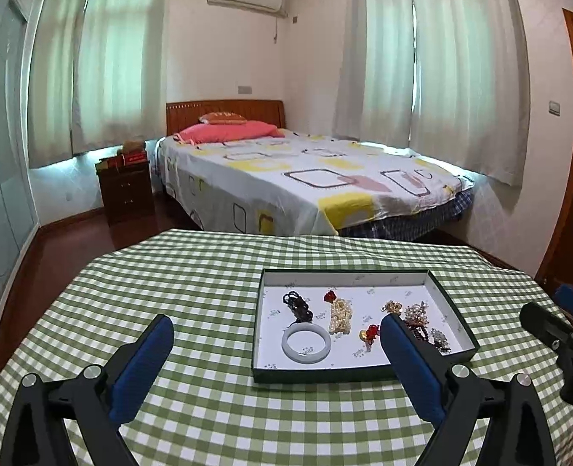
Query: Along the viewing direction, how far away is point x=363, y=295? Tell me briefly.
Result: The z-distance from the camera to point x=363, y=295 is 0.447 m.
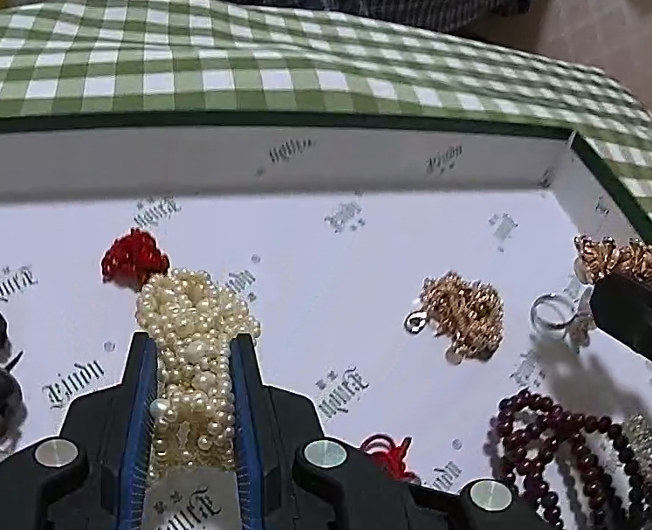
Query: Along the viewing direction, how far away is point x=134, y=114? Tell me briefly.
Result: The z-distance from the camera to point x=134, y=114 is 0.172 m.
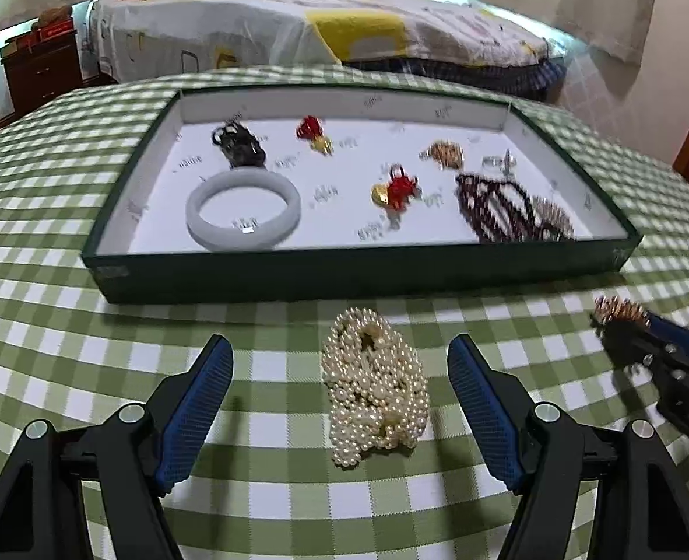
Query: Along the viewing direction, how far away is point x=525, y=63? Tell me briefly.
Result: The z-distance from the camera to point x=525, y=63 is 0.973 m.
